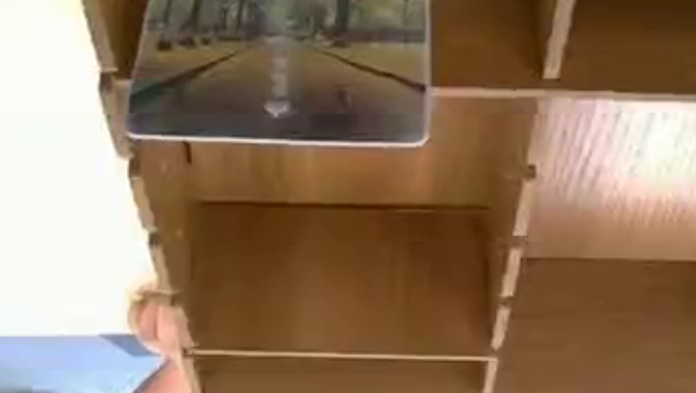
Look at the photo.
Figure out whether the card at (279, 47) or pixel (632, 11) is nearer the camera. Answer: Closer: the card at (279, 47)
Does pixel (533, 23) lie beyond 0.1 metres of the camera? Answer: yes
For the log: distance between the card at (279, 47) and pixel (333, 13)? Answer: About 0.012 metres.
